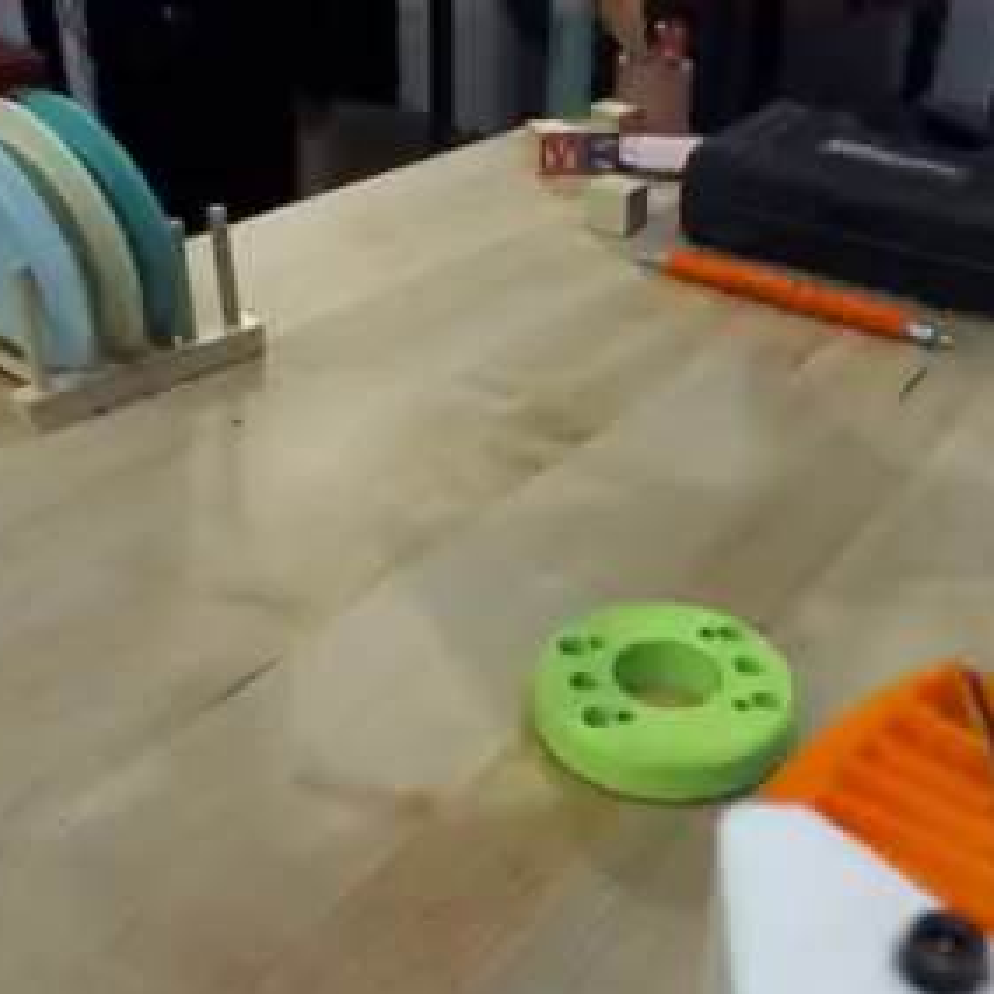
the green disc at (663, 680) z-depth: 44.9 cm.
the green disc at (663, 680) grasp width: 8.7 cm.
